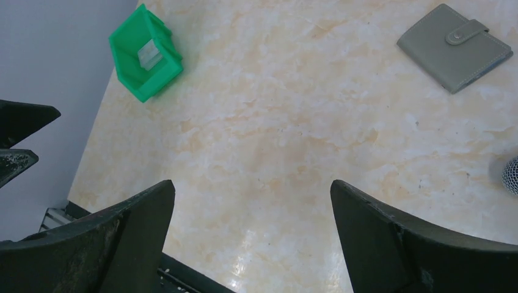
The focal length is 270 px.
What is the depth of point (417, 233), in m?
0.075
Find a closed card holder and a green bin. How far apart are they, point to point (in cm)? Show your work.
Closed card holder: at (454, 47), depth ≈ 33.0 cm
Green bin: at (160, 79), depth ≈ 55.4 cm
Difference in the image plane ≈ 45.6 cm
Depth difference = 55.4 - 33.0 = 22.4 cm
Total distance = √(difference in the image plane² + depth difference²) = √(45.6² + 22.4²) = 50.8 cm
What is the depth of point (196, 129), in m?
0.520
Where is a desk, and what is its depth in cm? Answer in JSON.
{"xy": [294, 122], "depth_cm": 43.0}
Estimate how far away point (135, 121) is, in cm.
61.4
